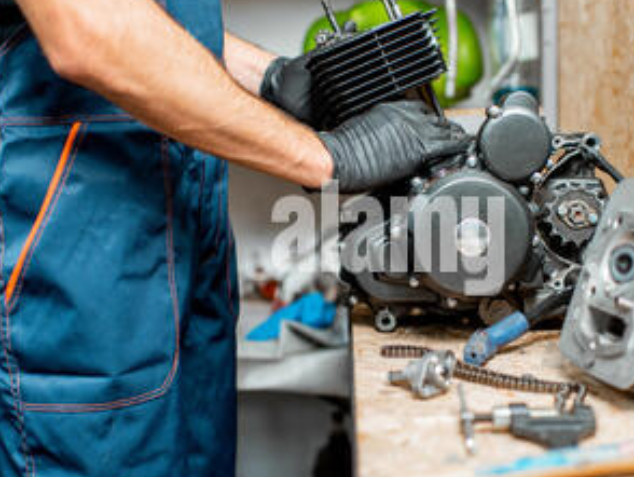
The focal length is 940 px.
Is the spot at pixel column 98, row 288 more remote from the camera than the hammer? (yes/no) Yes
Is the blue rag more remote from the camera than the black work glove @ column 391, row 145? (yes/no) Yes
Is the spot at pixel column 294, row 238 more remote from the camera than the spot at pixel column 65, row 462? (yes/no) Yes
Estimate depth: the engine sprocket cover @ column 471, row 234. About 32 in
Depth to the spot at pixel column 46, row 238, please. About 32 in
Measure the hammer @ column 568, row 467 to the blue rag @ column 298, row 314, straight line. About 34 in
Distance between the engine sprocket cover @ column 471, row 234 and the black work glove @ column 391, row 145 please About 5 in
